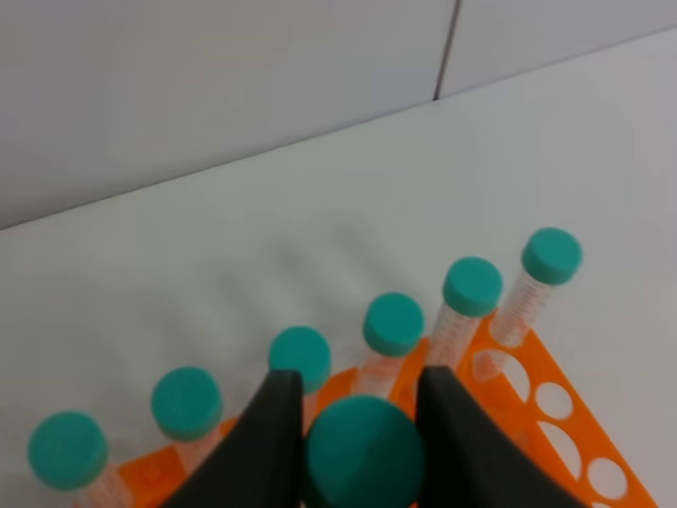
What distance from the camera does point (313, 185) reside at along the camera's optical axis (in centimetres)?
40.9

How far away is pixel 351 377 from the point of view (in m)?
0.279

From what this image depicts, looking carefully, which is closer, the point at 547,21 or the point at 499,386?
the point at 499,386

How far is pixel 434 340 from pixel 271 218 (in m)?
0.157

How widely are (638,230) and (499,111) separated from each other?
0.135 meters

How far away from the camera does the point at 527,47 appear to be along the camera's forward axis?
1.573 ft

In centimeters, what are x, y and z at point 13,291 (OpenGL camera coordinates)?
(-17.4, -1.8, -33.9)

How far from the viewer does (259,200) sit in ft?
1.301

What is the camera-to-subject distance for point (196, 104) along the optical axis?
0.373m

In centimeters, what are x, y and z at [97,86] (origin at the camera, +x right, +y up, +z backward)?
(-12.7, 8.8, -33.4)

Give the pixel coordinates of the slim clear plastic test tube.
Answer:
[366, 458]

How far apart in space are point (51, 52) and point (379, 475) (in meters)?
0.289

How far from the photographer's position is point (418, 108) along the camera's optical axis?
1.531 feet

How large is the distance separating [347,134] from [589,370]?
0.218 m

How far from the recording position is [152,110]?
36.3 cm

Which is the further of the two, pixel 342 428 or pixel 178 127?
pixel 178 127

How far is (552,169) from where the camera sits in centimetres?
43.6

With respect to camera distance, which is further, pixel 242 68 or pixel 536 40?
pixel 536 40
